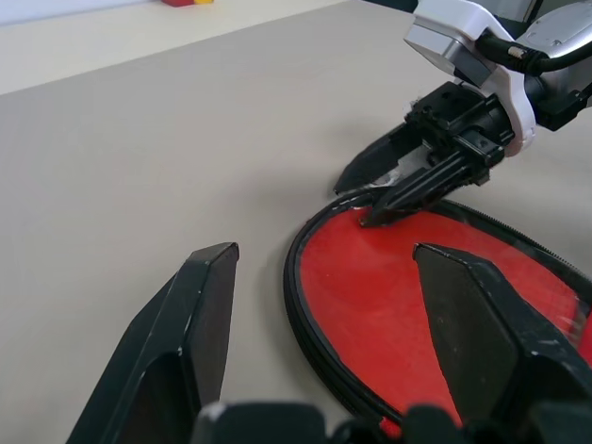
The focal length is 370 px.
[request] At what distance from the camera does pixel (503, 139) appear in centimetres? Format: JSON
[reply] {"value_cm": 22.2}
[request] Checking: how far is pixel (358, 396) from pixel (525, 65) in centimetres? Format: JSON
[reply] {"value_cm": 17.4}
[request] Give me the range from the camera to pixel (452, 111). (in centimetres) Format: JSON
[reply] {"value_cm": 23.0}
[request] I want to know how far pixel (331, 210) is from pixel (306, 303). (in centimetres) Format: JSON
[reply] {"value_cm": 7.8}
[request] Which of pixel (331, 210) and pixel (306, 303) is at the greater distance from the camera? Format: JSON
[reply] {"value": "pixel (331, 210)"}
